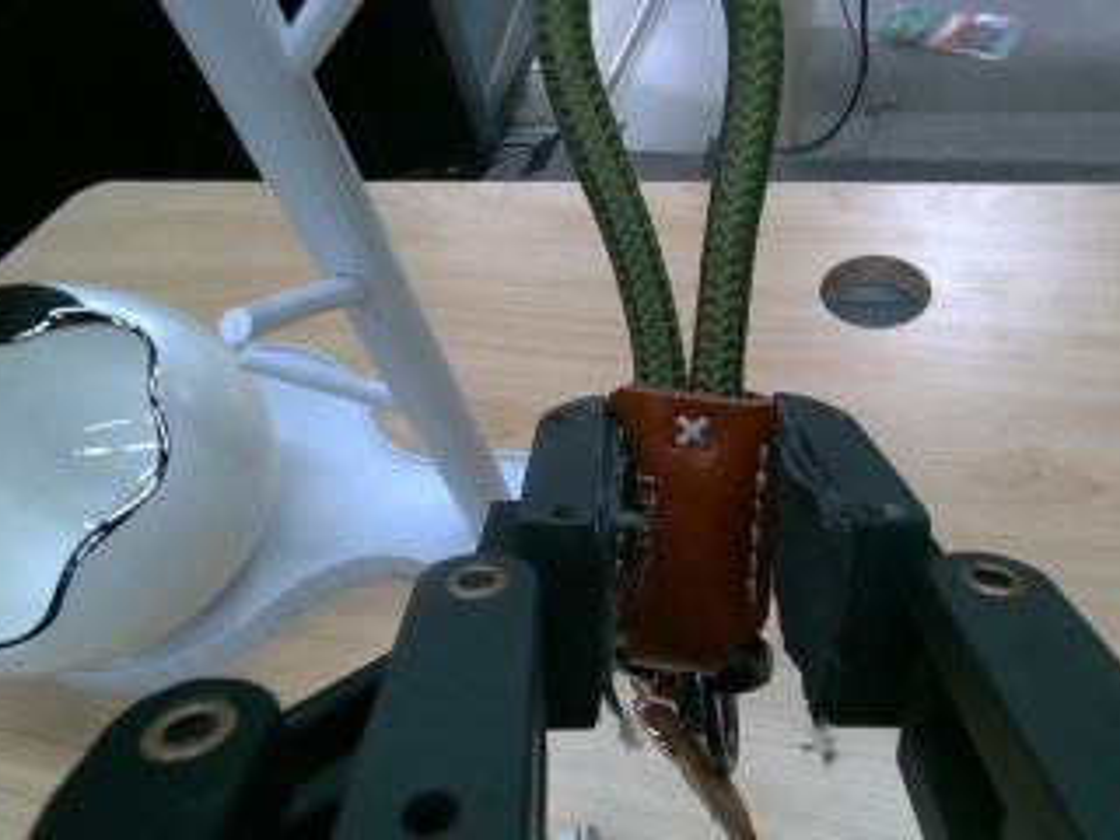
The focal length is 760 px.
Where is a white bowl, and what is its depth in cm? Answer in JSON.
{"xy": [82, 432], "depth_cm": 29.5}
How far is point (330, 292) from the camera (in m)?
0.177
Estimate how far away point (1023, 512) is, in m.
0.271
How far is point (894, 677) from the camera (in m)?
0.078
